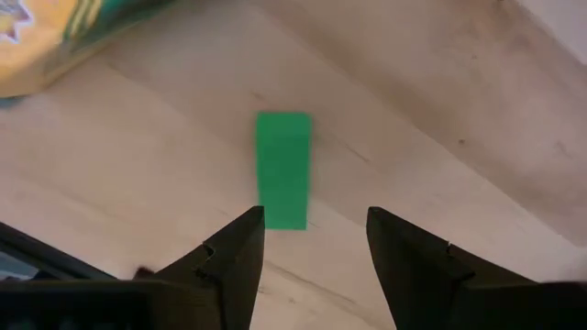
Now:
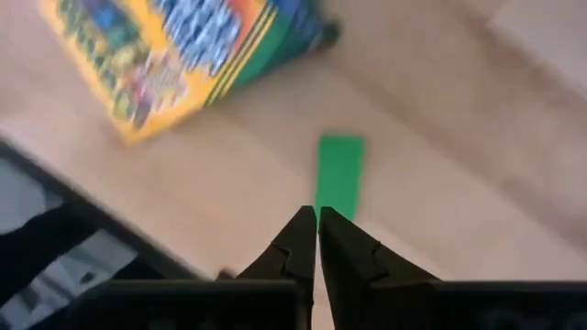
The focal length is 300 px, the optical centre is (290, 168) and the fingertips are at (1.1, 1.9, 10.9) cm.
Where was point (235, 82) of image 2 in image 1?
[106, 3]
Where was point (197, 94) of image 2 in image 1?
[51, 19]
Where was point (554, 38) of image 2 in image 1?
out of view
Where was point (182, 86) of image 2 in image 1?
[25, 10]
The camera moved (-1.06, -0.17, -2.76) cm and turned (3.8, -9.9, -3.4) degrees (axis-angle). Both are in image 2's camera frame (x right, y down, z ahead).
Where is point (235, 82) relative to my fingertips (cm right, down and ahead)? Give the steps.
Same point in image 1: (106, 3)
Lens distortion: small
Without the rotation = (106, 3) rotated by (-3.8, 9.9, 3.4) degrees = (184, 32)
Disparity in x = 184 - 235 = -51 px
Pixels from centre = 184 - 290 = -106 px
Depth = (focal length * move right - pixels from centre * move ahead) / disparity = (300 * (-1.06) - (-106) * (-2.76)) / (-51) = (-318 - 292.56) / (-51) = -610.56 / (-51) = 12.0 cm
Right of the camera = (x - centre x) * depth / focal length = (235 - 290) * 12.0 / 300 = -2.2 cm
Down from the camera = (y - centre y) * depth / focal length = (82 - 168) * 12.0 / 300 = -3.4 cm
Offset = (right, down, depth) - fingertips = (-2.2, -3.4, 12.0) - (1.1, 1.9, 10.9) = (-3.3, -5.3, 1.1) cm
Would closing now pinch that exact spot? no
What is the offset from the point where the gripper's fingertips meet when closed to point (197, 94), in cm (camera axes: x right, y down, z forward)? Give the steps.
Same point in image 1: (51, 19)
Lens distortion: small
Without the rotation = (51, 19) rotated by (-3.8, 9.9, 3.4) degrees = (138, 47)
Disparity in x = 138 - 197 = -59 px
Pixels from centre = 138 - 290 = -152 px
Depth = (focal length * move right - pixels from centre * move ahead) / disparity = (300 * (-1.06) - (-152) * (-2.76)) / (-59) = (-318 - 419.52) / (-59) = -737.52 / (-59) = 12.5 cm
Right of the camera = (x - centre x) * depth / focal length = (197 - 290) * 12.5 / 300 = -3.9 cm
Down from the camera = (y - centre y) * depth / focal length = (94 - 168) * 12.5 / 300 = -3.1 cm
Offset = (right, down, depth) - fingertips = (-3.9, -3.1, 12.5) - (1.1, 1.9, 10.9) = (-5.0, -5.0, 1.6) cm
Would closing now pinch that exact spot? no
